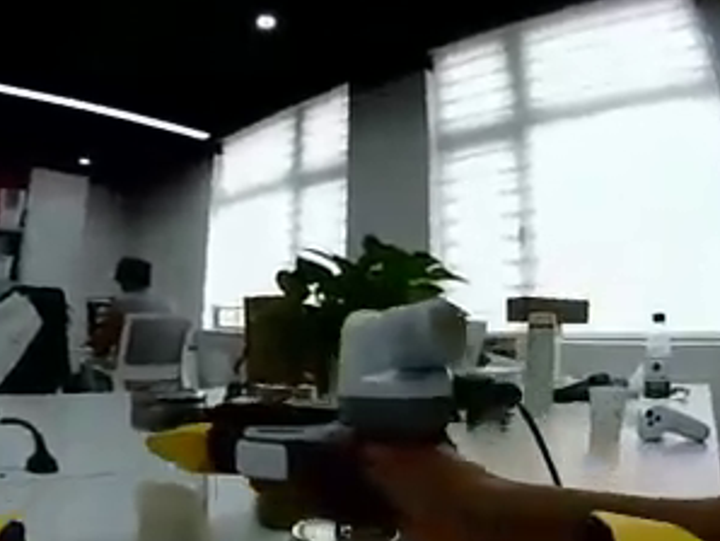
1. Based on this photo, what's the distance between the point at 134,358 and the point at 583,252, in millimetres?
My estimate is 2260 millimetres.
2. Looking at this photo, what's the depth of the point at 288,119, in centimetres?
Approximately 388.1 centimetres.
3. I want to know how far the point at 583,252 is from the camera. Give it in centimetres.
Close to 229.7 centimetres.
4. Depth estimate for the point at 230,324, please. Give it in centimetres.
Somewhere near 403.7 centimetres.
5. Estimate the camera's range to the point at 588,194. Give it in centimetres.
230.8 centimetres or so.
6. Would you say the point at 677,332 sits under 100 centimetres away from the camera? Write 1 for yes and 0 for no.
0
